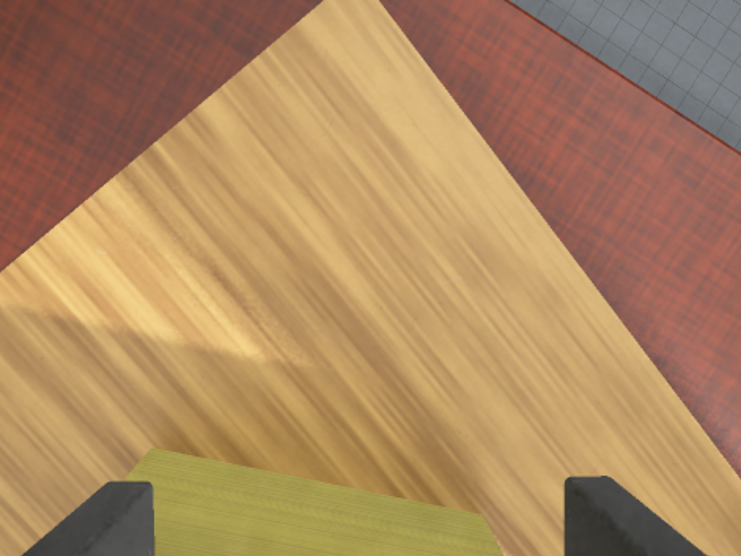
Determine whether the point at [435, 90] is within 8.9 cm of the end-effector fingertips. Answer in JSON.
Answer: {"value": false}
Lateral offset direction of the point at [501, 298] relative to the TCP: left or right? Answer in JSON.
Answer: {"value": "right"}
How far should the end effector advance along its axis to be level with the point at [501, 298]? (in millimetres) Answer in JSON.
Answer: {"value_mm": 110}
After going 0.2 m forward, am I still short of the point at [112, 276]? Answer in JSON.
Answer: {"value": false}
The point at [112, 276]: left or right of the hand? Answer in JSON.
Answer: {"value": "left"}
